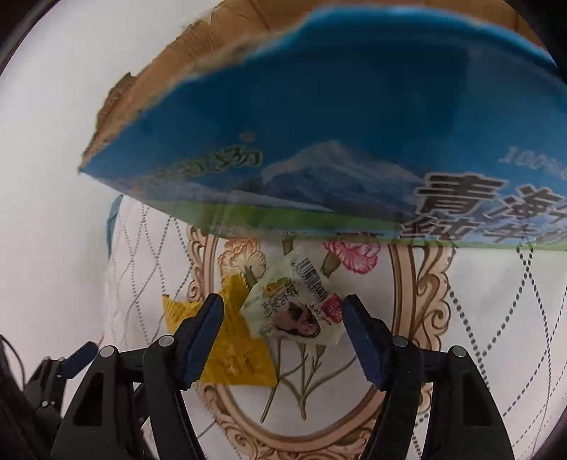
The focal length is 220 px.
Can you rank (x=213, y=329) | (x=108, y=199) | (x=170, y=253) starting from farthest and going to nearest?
1. (x=108, y=199)
2. (x=170, y=253)
3. (x=213, y=329)

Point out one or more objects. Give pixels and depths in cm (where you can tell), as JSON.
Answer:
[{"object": "yellow packet", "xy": [230, 354], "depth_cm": 13.1}, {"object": "small white-and-green packet", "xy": [294, 312], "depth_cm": 12.9}, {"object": "blue-and-green cardboard snack box", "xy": [319, 142]}]

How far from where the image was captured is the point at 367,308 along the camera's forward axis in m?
0.12

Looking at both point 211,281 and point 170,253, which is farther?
point 170,253

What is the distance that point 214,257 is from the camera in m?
0.17

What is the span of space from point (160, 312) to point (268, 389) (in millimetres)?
149

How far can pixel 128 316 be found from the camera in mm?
235

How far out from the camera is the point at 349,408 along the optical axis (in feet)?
0.35

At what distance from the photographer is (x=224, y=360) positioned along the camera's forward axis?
0.13 m

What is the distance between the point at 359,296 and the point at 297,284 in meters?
0.04

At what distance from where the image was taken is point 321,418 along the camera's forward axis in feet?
0.37

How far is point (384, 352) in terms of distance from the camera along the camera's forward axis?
0.214ft

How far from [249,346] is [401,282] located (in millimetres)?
105

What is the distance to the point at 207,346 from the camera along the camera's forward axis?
8.0cm

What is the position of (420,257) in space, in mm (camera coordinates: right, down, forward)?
(78, 10, 106)

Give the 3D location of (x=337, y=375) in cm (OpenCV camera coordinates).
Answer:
(3.4, 8.6, 11.6)

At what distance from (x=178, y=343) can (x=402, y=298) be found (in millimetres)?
115

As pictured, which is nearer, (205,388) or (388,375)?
(388,375)
